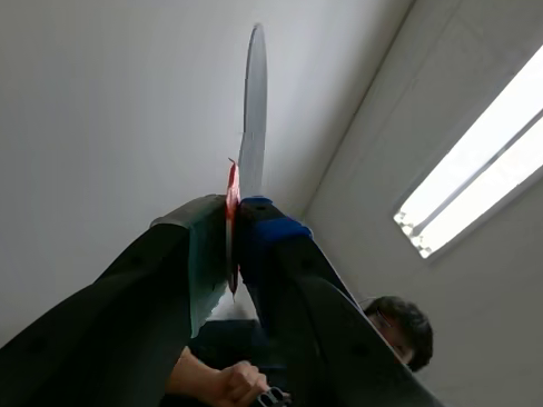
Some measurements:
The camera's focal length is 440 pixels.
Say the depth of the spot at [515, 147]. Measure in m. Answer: 1.256 m, roughly.
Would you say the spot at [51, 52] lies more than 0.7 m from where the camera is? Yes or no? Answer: Yes
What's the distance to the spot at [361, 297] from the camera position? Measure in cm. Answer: 245.2 cm from the camera.
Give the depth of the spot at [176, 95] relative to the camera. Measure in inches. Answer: About 51.7 in.
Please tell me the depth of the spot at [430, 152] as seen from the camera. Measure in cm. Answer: Approximately 156.8 cm.
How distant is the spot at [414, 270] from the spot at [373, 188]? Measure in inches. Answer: Looks like 16.1 in.
